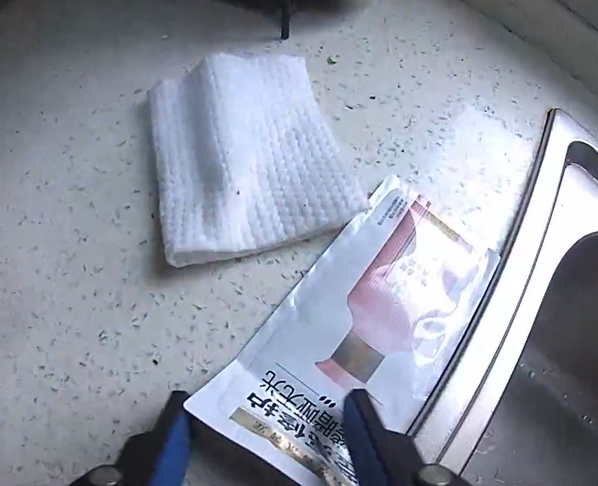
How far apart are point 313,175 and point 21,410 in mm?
136

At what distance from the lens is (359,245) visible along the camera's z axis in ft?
0.454

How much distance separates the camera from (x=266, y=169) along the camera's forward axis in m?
0.141

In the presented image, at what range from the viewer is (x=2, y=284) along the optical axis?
0.123m

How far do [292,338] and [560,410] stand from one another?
13.15 inches

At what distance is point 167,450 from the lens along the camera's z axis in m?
0.082

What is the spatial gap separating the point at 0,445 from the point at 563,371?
40.4 cm

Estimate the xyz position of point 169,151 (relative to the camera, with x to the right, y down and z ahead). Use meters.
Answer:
(-0.048, -0.036, 0.143)

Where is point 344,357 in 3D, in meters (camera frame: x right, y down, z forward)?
(0.015, 0.036, 0.122)

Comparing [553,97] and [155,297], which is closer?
[155,297]

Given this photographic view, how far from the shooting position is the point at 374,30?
0.201 meters

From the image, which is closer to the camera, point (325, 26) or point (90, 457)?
point (90, 457)

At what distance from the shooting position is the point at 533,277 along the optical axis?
148mm

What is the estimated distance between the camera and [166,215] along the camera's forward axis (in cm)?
13.2

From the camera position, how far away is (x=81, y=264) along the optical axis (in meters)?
0.129

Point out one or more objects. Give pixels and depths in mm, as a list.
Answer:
- folded white cloth (246, 166): 138 mm

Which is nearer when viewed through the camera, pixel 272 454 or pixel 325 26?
pixel 272 454

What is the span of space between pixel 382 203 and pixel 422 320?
0.046 meters
